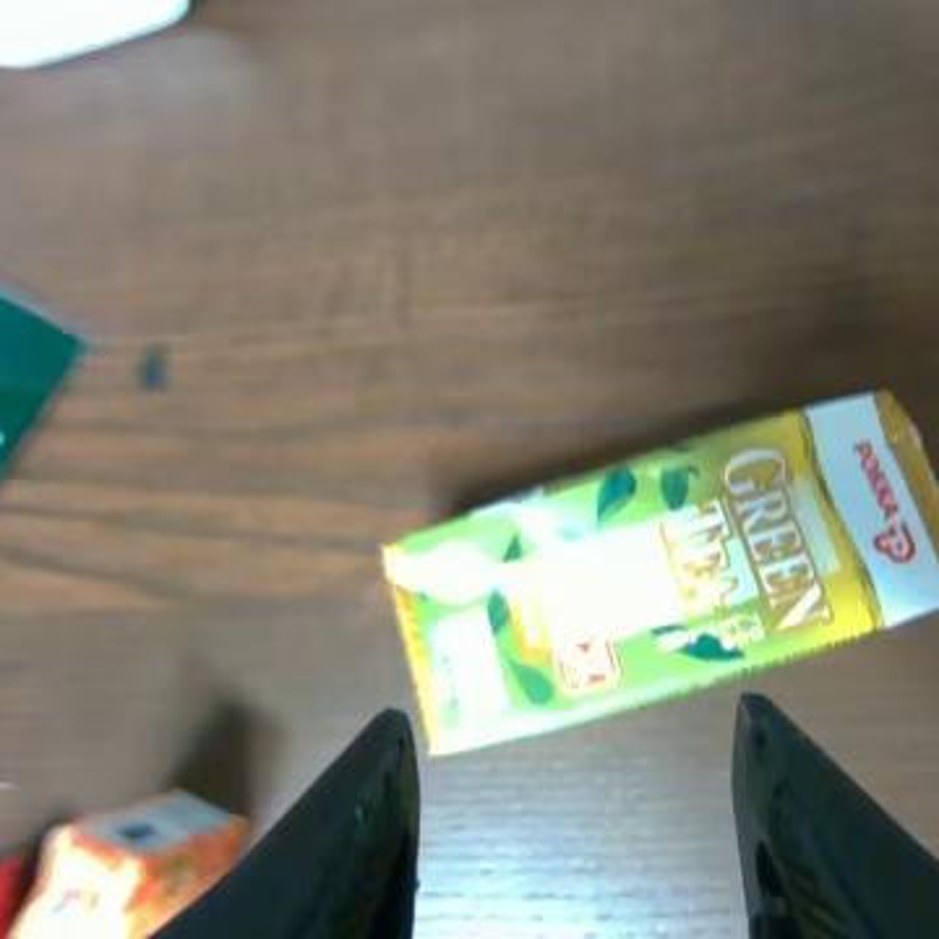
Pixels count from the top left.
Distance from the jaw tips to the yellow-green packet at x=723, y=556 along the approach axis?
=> 97 mm
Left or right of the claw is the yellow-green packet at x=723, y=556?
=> right
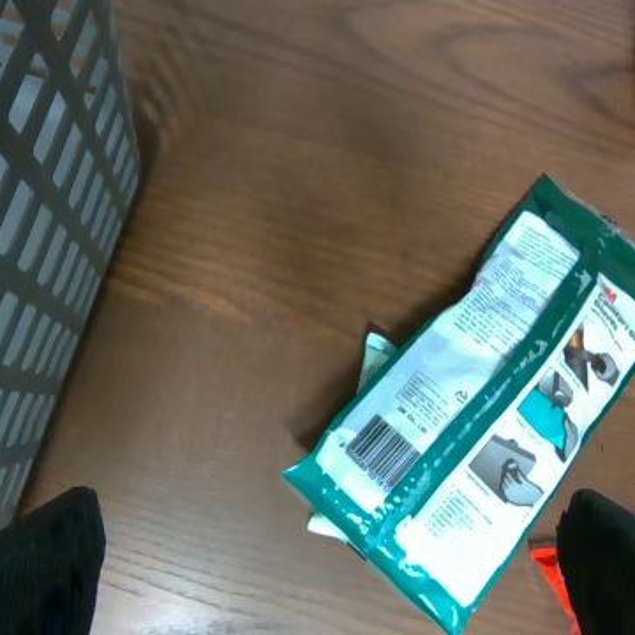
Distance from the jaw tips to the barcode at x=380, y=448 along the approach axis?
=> 200 mm
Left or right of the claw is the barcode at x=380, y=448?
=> right
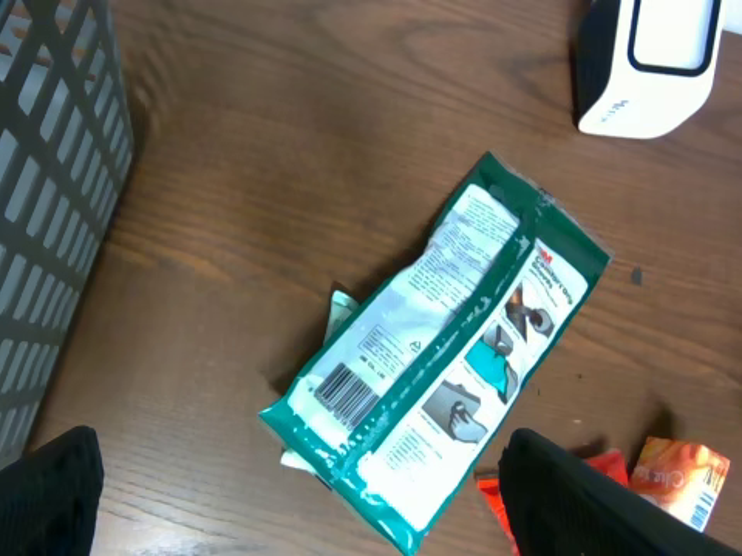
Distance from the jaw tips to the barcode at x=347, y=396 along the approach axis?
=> 198 mm
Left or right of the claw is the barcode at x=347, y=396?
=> right
